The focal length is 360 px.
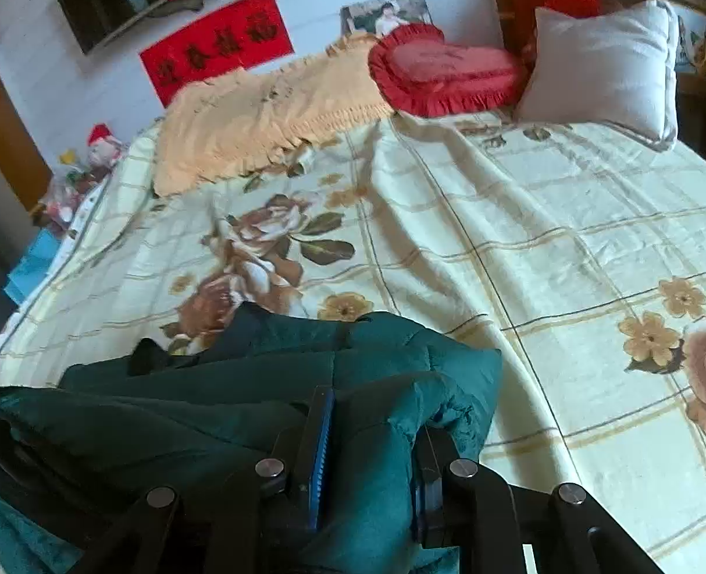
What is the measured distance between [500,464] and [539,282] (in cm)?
16.0

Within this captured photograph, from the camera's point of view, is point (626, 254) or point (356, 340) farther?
point (626, 254)

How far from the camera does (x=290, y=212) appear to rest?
484 millimetres

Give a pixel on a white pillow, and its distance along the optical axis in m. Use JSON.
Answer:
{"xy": [604, 63], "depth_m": 0.435}

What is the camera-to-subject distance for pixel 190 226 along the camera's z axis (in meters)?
0.561

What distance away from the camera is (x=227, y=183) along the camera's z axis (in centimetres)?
78.2

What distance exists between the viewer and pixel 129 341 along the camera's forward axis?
39.7 cm

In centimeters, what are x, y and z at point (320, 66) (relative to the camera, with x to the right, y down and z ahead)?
(-8.8, -59.3, 83.1)

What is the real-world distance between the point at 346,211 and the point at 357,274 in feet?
0.407

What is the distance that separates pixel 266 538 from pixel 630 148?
600 millimetres

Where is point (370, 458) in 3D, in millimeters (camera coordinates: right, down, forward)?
(5, 44, 86)

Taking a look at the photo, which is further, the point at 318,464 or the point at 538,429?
the point at 538,429

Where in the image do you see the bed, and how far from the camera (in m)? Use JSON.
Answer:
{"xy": [557, 220], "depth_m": 0.322}

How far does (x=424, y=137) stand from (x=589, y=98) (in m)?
0.328

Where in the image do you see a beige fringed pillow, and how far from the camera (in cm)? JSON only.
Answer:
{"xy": [261, 121], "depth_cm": 78.7}

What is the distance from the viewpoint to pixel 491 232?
0.336 m

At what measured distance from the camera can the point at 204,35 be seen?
0.857 m

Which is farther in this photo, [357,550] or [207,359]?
[207,359]

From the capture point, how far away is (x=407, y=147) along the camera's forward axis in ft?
1.746

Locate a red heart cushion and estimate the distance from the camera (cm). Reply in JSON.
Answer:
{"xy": [441, 69], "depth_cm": 68.4}

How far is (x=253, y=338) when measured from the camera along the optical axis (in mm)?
281
